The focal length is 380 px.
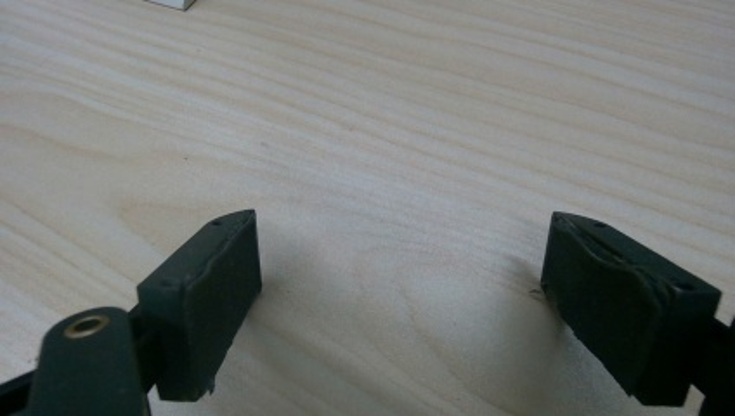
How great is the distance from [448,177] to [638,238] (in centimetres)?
5.9

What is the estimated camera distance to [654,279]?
0.062 m

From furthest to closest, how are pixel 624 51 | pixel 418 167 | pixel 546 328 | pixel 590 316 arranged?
1. pixel 624 51
2. pixel 418 167
3. pixel 546 328
4. pixel 590 316

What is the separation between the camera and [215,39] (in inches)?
6.04

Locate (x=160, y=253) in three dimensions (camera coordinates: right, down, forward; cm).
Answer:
(-6.0, 1.3, 10.9)

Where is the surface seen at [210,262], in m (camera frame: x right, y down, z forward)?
(-0.028, 0.010, 0.067)

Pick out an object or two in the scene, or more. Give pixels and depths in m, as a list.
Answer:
- bare table [390,104]: 0.136 m

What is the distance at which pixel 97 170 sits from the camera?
0.402 ft

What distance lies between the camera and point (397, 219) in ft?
0.375

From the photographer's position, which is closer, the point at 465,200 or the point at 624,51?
the point at 465,200

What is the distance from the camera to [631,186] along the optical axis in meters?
0.120

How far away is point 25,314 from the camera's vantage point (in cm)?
10.0

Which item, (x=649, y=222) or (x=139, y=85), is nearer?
(x=649, y=222)

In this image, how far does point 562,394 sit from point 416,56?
0.405ft

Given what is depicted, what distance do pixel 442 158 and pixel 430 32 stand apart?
64 millimetres

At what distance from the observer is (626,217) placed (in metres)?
0.115

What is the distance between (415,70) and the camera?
14.5 centimetres

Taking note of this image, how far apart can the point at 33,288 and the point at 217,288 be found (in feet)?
0.244
